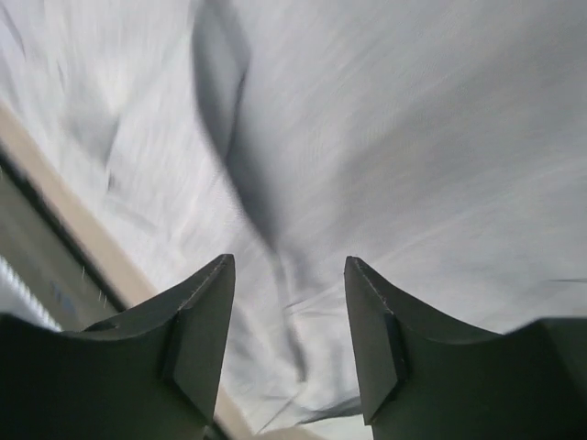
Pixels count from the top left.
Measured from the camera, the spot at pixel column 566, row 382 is 32 millimeters away.
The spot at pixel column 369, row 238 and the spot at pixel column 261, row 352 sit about 151 millimeters from each other.
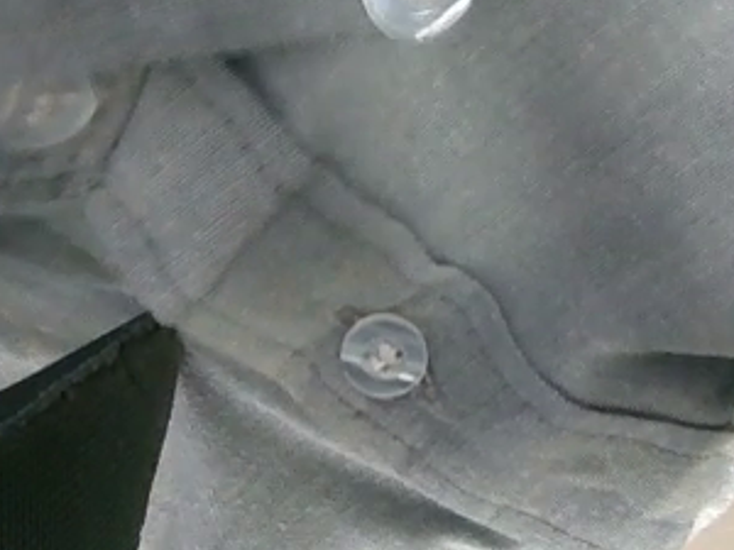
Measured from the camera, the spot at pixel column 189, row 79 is 123 millimeters away.
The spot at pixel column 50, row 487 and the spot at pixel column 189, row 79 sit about 50 millimeters from each other.
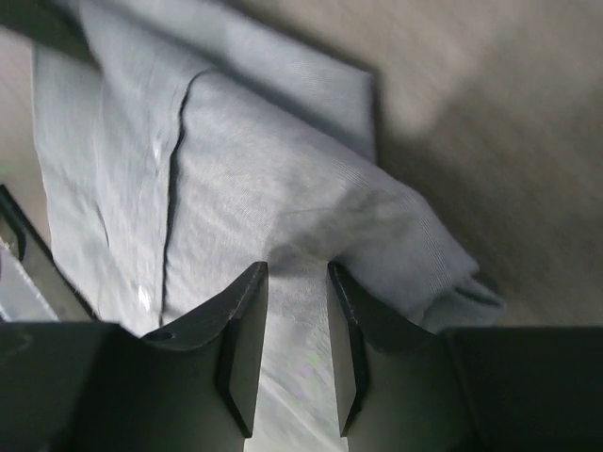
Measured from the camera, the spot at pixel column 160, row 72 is 159 millimeters away.
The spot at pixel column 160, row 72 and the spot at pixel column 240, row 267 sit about 93 millimeters from each other.
